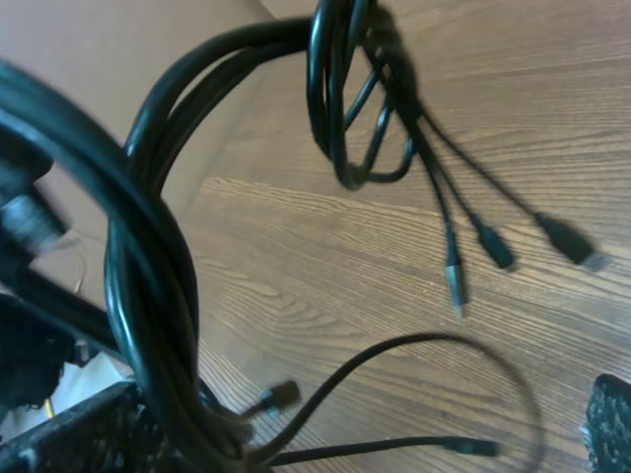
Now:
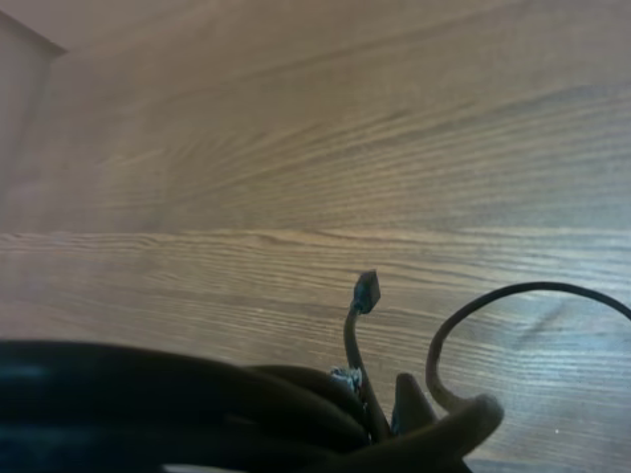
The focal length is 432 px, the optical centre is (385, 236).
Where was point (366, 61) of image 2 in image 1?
[582, 78]
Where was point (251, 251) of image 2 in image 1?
[431, 229]
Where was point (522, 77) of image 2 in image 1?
out of view
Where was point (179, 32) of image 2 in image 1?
[398, 35]
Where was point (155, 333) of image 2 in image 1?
[328, 281]
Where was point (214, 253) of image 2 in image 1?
[395, 225]
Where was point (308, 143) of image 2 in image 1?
[506, 145]
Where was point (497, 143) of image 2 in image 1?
out of view
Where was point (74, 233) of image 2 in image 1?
[274, 187]
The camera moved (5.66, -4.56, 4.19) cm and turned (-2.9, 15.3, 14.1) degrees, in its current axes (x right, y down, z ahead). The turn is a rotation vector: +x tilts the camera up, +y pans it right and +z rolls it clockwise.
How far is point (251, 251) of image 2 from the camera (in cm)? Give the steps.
In image 1: (431, 229)
Lens distortion: small
Corrected for the turn = (431, 229) rotated by (2.9, -15.3, -14.1) degrees = (310, 210)
Disparity in x = 310 - 251 = 59 px
Pixels from centre = 310 - 385 = -75 px
Depth = (focal length * move right - pixels from centre * move ahead) / disparity = (432 * 5.66 - (-75) * 4.19) / 59 = (2445.12 - (-314.25)) / 59 = 2759.37 / 59 = 46.8 cm
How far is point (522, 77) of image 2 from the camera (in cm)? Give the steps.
In image 1: out of view, so can't triangulate
Estimated depth: about 36.8 cm
